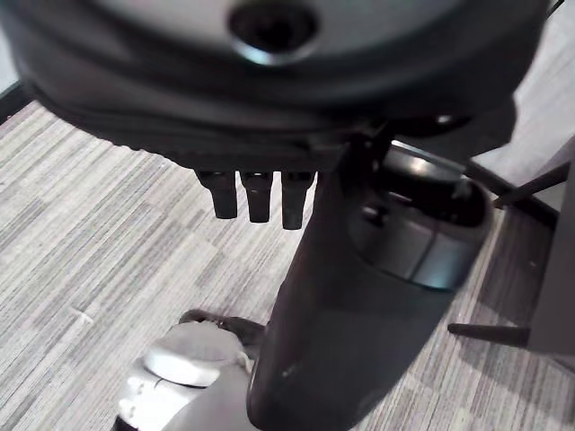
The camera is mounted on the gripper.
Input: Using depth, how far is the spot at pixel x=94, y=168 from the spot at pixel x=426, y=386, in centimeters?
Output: 94.0
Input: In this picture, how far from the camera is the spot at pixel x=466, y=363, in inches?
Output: 25.9
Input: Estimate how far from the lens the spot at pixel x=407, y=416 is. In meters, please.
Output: 0.602
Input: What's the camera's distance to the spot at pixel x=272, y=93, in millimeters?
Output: 48
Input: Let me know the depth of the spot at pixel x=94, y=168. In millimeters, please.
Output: 662
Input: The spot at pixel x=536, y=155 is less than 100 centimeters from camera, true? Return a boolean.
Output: True
